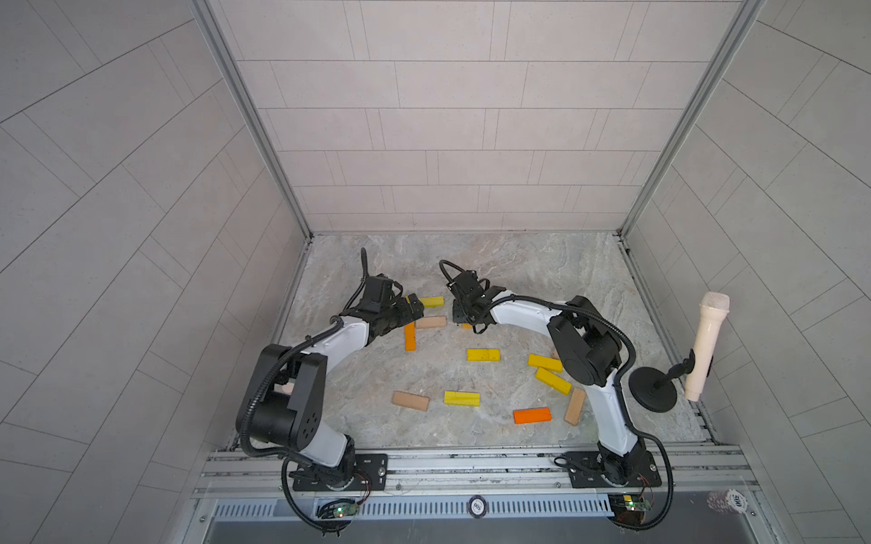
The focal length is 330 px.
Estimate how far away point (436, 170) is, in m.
1.069
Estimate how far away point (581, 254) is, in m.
1.173
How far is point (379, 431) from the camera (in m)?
0.803
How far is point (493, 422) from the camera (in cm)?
81.3
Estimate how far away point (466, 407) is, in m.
0.835
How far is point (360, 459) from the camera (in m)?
0.754
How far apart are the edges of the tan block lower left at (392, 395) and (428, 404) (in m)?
0.094
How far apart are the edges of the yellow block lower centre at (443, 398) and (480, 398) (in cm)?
9.3
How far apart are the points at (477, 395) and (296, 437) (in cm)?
50.2
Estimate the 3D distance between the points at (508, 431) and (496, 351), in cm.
20.3
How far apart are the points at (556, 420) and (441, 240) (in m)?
0.683
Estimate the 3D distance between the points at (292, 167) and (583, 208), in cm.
98.7
